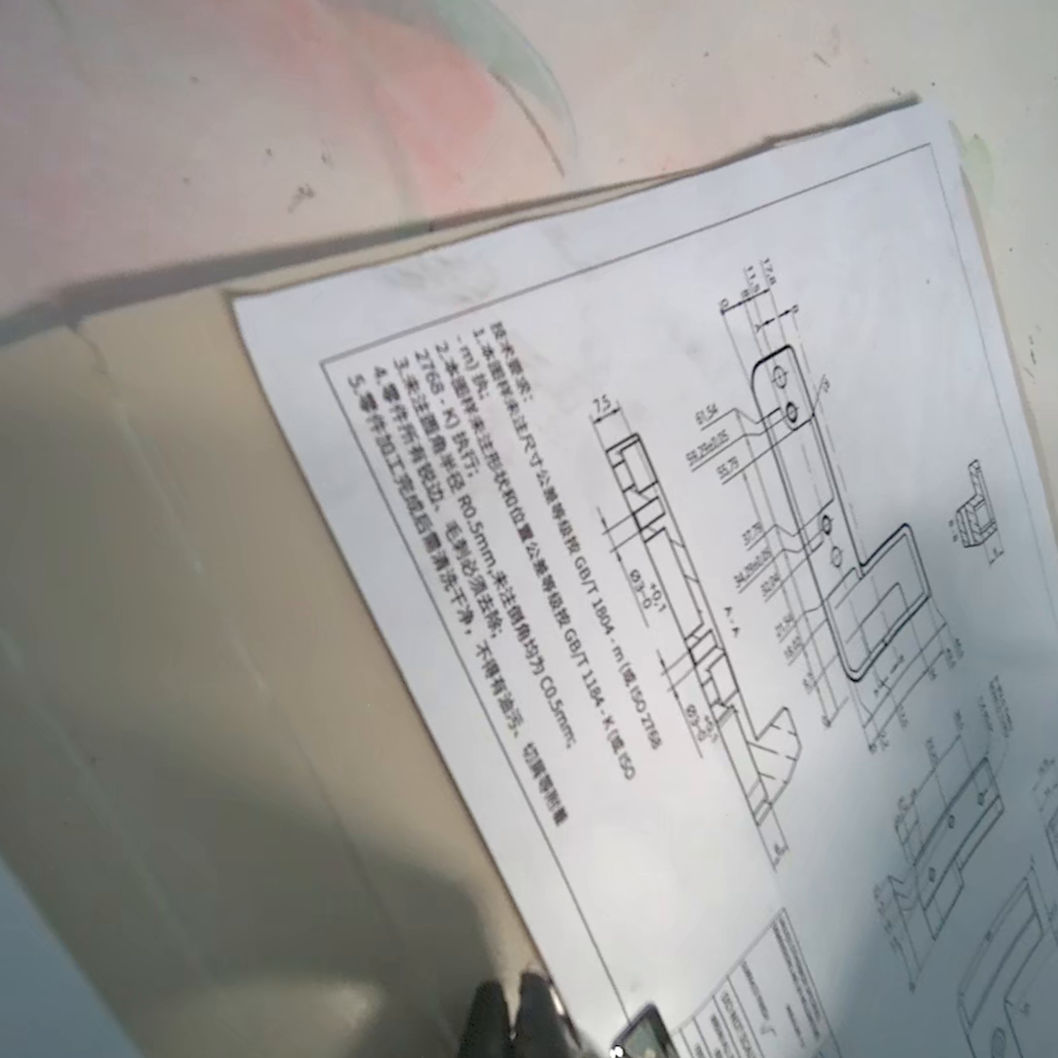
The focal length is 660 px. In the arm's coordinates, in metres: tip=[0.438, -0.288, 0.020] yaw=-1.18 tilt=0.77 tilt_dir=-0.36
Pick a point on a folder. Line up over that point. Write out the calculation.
Folder: at (200, 612)
Going straight down, the gripper lands at: (483, 988)
Error right in the picture ≈ -0.040 m
Error up in the picture ≈ 0.050 m
Picture right, in the arm's axes = (cos(yaw), sin(yaw)) = (cos(-1.18), sin(-1.18)) = (0.381, -0.925)
Picture up, in the arm's axes = (-sin(yaw), cos(yaw)) = (0.925, 0.381)
Move = error right * picture right + error up * picture up = -0.040 * (0.381, -0.925) + 0.050 * (0.925, 0.381) = (0.031, 0.056) m
New position = tip + move = (0.438, -0.288) + (0.031, 0.056) = (0.469, -0.232) m
Distance to move = sqrt(0.031^2 + 0.056^2) = 0.064 m
Already lined up (within 0.02 m)? 0.064 >= 0.02, so no
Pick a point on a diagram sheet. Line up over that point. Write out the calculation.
Diagram sheet: at (764, 551)
Going straight down, the gripper lands at: (483, 988)
Error right in the picture ≈ 0.068 m
Error up in the picture ≈ 0.066 m
Picture right, in the arm's axes = (cos(yaw), sin(yaw)) = (cos(-1.18), sin(-1.18)) = (0.381, -0.925)
Picture up, in the arm's axes = (-sin(yaw), cos(yaw)) = (0.925, 0.381)
Move = error right * picture right + error up * picture up = 0.068 * (0.381, -0.925) + 0.066 * (0.925, 0.381) = (0.087, -0.038) m
New position = tip + move = (0.438, -0.288) + (0.087, -0.038) = (0.525, -0.326) m
Distance to move = sqrt(0.087^2 + (-0.038)^2) = 0.095 m
Already lined up (within 0.02 m)? 0.095 >= 0.02, so no
